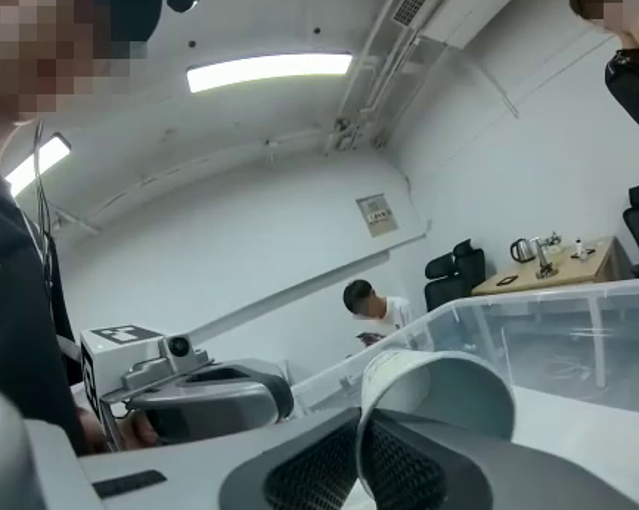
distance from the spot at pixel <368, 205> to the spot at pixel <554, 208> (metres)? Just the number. 2.07
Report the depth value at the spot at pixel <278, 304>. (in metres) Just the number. 2.45
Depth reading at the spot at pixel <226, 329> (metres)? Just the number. 2.31
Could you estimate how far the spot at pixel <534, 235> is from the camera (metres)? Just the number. 1.52
